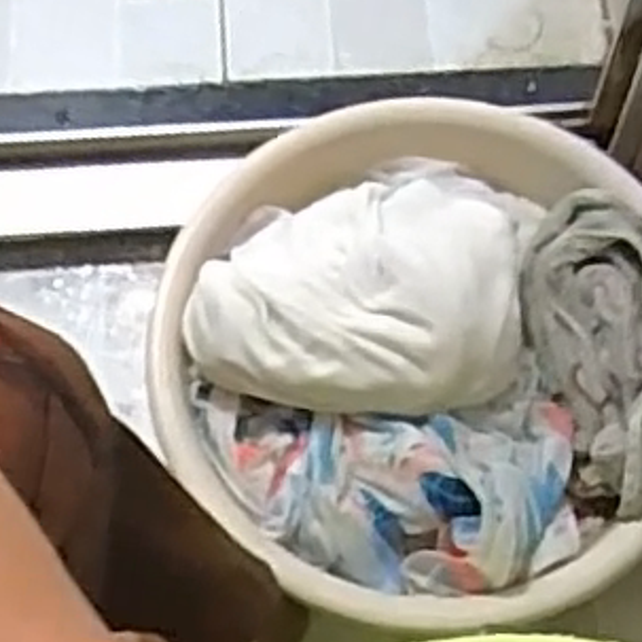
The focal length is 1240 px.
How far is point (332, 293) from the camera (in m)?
0.655
